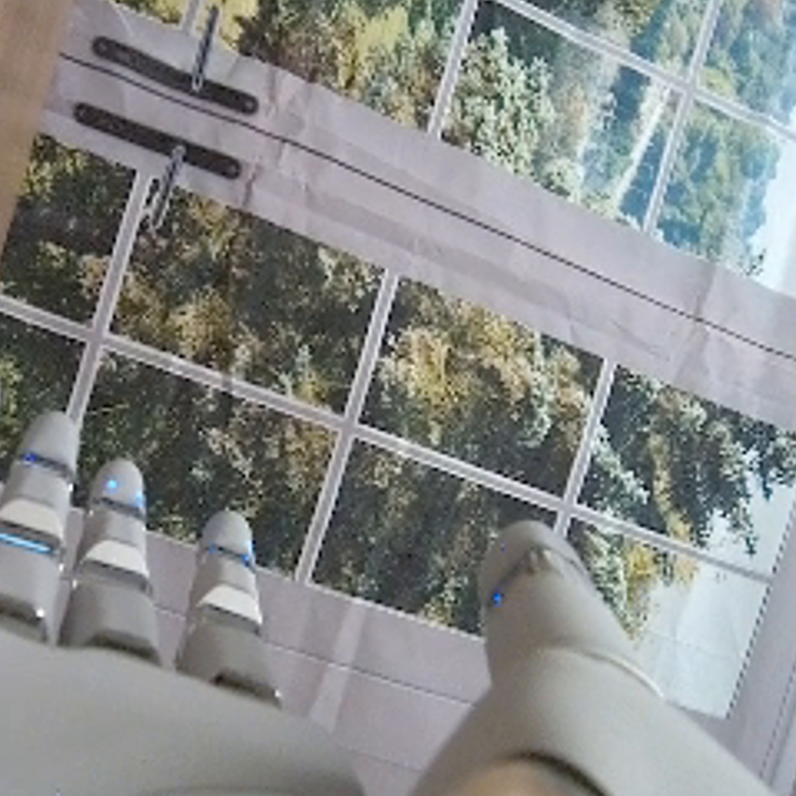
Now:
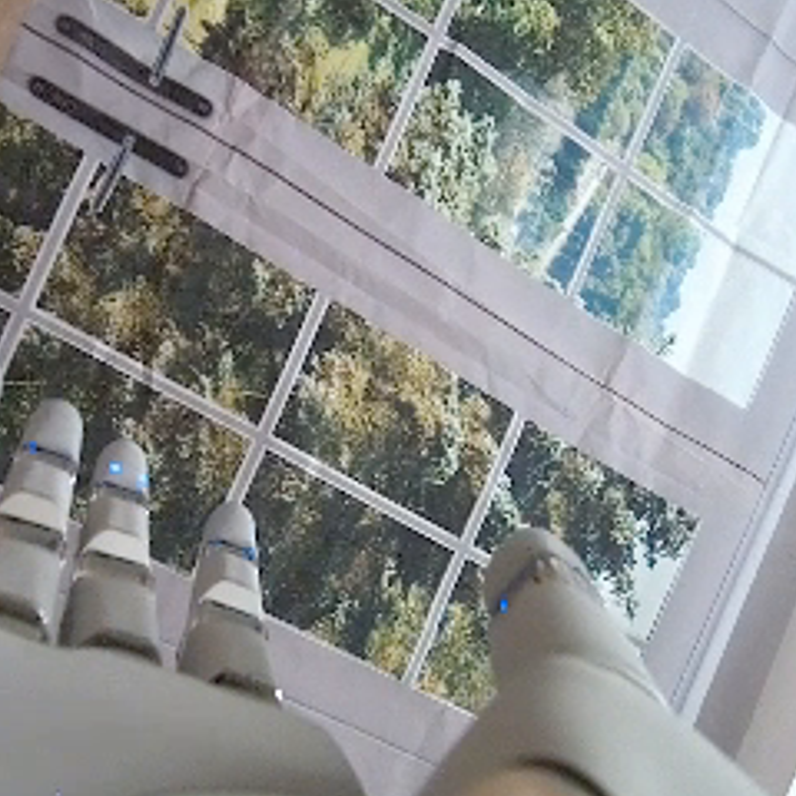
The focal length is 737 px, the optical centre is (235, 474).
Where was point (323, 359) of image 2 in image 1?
[400, 338]
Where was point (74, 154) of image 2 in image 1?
[127, 174]
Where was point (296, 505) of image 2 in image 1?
[391, 490]
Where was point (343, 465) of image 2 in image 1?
[434, 443]
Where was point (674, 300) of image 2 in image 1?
[759, 215]
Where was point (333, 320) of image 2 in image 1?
[405, 296]
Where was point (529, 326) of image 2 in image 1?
[607, 269]
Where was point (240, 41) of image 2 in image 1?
[276, 30]
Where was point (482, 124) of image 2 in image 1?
[533, 68]
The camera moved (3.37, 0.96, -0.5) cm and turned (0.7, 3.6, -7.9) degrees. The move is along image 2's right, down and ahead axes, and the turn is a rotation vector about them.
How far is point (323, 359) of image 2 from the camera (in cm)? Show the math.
Match in image 1: (400, 338)
Lens distortion: small, but non-square pixels can throw off triangulation
Depth by eye ≈ 58.0 cm
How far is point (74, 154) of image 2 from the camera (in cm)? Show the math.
Match in image 1: (127, 174)
Lens distortion: small, but non-square pixels can throw off triangulation
Depth by eye ≈ 53.5 cm
